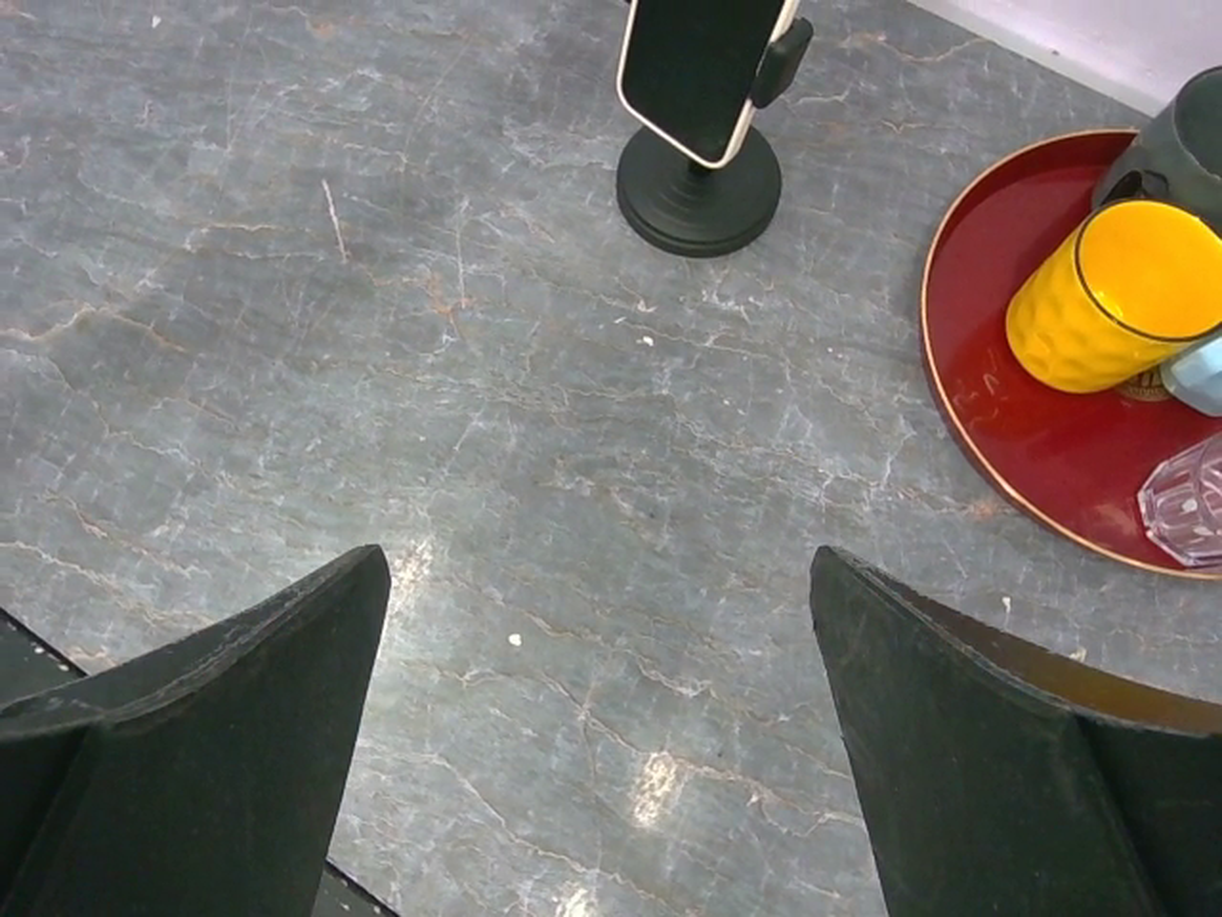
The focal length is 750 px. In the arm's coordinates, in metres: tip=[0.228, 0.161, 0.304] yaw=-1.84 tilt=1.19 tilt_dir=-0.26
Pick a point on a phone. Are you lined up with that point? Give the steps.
Phone: at (695, 69)
Where the gripper would land, going straight down: (608, 657)
Gap right in the picture ≈ 0.045 m
Gap up in the picture ≈ 0.265 m
Picture right, in the arm's axes = (cos(yaw), sin(yaw)) = (cos(-1.84), sin(-1.84)) = (-0.266, -0.964)
Picture up, in the arm's axes = (-sin(yaw), cos(yaw)) = (0.964, -0.266)
Move = gap right × picture right + gap up × picture up = 0.045 × (-0.266, -0.964) + 0.265 × (0.964, -0.266) = (0.243, -0.114) m
Target = tip + move = (0.228, 0.161) + (0.243, -0.114) = (0.471, 0.047) m
Length of the move = √(0.243² + (-0.114)²) = 0.268 m
Lined up (within 0.02 m)? 0.268 ≥ 0.02, so no
